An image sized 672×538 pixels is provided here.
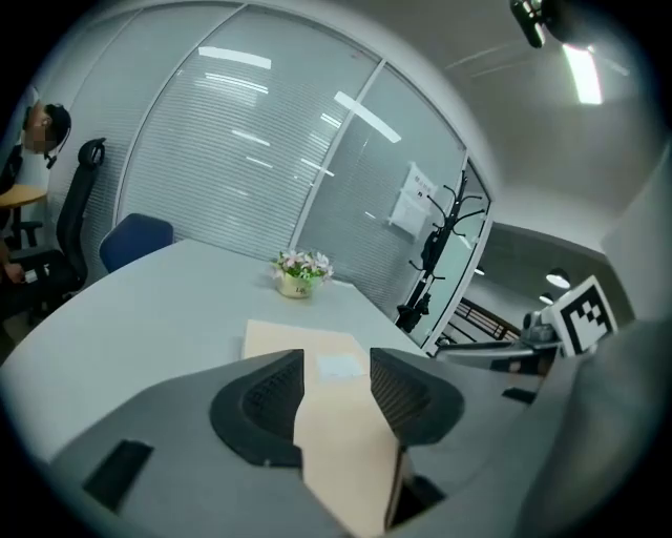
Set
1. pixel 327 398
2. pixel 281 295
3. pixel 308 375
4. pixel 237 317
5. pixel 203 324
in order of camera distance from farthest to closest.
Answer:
pixel 281 295
pixel 237 317
pixel 203 324
pixel 308 375
pixel 327 398

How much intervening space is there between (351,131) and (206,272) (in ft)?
3.261

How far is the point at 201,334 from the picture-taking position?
238mm

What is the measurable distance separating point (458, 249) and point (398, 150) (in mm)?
1239

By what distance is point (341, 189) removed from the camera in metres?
0.838

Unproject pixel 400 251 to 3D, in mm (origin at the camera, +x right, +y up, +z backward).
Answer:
(464, 132, -1126)

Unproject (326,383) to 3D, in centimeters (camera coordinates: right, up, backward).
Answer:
(-1.8, -16.7, -20.2)

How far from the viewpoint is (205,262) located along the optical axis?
496mm

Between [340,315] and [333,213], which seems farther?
[333,213]

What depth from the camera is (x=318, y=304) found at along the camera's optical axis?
1.916 feet

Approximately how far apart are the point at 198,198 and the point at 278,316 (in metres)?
0.721

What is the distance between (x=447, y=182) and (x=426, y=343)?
1.837 meters

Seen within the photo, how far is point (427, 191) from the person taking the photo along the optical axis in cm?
102.6

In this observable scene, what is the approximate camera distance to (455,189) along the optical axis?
1.122 metres

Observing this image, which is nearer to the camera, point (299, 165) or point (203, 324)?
point (203, 324)

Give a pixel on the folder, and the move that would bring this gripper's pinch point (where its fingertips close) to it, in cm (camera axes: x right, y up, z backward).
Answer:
(285, 339), offset (-10.0, -6.9, -14.3)

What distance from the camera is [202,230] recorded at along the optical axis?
2.093 ft

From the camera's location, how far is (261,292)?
0.493 m
